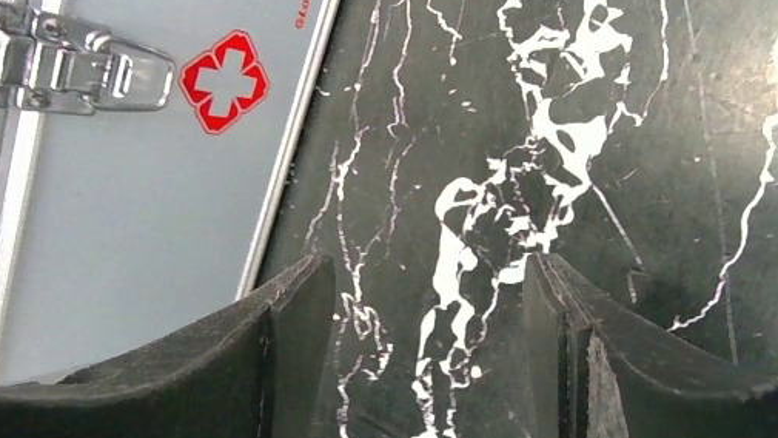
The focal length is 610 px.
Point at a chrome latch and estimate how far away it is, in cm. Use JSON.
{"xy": [36, 59], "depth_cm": 16.4}
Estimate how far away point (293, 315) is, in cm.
11.3
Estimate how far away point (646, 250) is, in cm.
19.9
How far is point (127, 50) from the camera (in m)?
0.185
